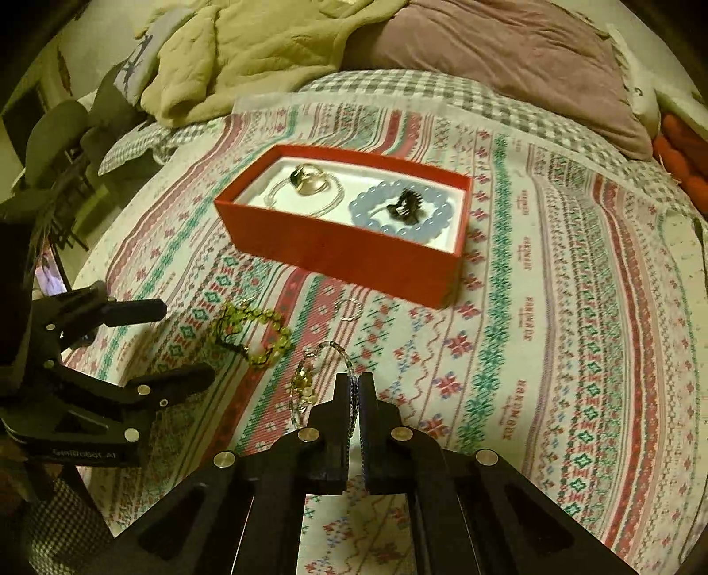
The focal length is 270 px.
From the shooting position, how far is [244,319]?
192 millimetres

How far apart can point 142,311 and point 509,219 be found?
333 millimetres

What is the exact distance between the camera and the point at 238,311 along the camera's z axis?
19.6 cm

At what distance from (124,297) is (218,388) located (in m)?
0.17

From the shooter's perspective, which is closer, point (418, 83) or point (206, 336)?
point (206, 336)

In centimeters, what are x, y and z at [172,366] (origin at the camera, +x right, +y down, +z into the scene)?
(-13.9, 4.2, 17.1)

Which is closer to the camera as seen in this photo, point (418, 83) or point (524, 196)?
point (524, 196)

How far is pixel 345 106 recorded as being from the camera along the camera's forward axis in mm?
318

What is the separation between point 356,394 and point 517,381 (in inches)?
4.45

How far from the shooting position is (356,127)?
0.33m

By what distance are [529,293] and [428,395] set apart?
11.7cm

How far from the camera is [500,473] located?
0.06 m

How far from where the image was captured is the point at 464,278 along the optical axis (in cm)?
19.9

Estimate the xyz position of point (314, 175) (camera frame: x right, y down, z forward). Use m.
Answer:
(-0.033, -0.112, 0.204)

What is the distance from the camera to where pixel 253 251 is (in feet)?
0.71

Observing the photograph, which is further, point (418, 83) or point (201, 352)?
point (418, 83)

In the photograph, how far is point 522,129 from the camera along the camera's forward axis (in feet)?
0.93

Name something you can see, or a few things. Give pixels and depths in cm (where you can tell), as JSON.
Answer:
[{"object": "chair", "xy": [58, 137]}, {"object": "patterned cloth", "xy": [552, 332], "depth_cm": 16.6}, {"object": "beige blanket", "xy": [248, 48]}, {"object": "pale blue bead bracelet", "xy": [442, 212]}, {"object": "small thin ring", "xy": [348, 308]}, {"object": "red box", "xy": [336, 252], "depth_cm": 17.6}]
